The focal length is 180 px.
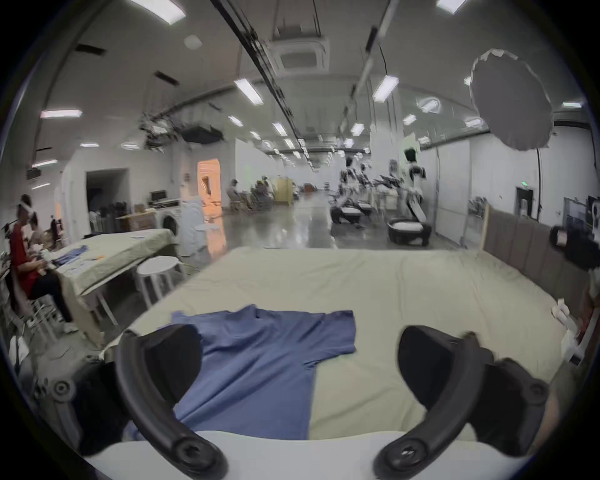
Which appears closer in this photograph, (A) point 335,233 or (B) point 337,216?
(A) point 335,233

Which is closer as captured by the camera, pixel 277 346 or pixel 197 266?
pixel 277 346

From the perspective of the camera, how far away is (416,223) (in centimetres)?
241.7

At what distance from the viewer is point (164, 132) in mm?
4663

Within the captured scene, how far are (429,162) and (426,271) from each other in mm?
3460

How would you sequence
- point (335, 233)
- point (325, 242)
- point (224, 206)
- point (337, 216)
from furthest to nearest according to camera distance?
point (224, 206) > point (337, 216) > point (335, 233) > point (325, 242)

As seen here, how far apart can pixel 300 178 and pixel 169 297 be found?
307.28 inches

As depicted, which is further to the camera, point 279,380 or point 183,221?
point 183,221

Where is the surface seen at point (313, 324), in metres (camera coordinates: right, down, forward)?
(0.036, 0.235, 0.464)

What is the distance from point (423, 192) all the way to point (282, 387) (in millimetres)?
4253

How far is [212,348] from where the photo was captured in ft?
1.147

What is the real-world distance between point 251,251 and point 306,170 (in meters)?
7.378

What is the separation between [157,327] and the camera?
0.404 m

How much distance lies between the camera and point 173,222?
202.8 cm

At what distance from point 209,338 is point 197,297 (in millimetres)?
288

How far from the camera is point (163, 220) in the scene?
6.747ft

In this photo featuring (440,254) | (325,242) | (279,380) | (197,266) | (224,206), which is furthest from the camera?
(224,206)

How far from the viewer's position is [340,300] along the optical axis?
588 millimetres

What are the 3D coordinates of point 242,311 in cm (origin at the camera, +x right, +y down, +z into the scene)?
(-17.5, 21.2, 49.0)

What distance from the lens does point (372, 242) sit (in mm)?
2719

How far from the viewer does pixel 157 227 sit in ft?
6.683

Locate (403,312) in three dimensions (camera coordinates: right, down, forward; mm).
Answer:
(336, 235, 487)

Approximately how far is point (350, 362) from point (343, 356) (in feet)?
0.077
